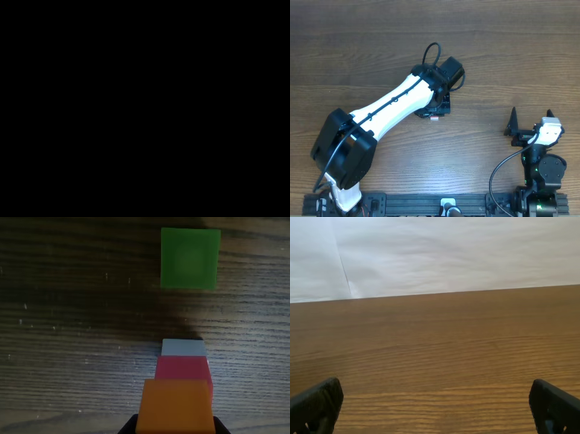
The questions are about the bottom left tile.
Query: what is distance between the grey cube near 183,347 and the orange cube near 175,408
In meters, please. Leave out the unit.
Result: 0.063
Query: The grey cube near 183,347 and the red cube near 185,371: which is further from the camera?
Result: grey cube
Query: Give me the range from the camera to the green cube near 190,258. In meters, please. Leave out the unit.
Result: 0.105
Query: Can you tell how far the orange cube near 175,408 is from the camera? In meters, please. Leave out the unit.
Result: 0.081
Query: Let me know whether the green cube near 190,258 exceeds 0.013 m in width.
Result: yes
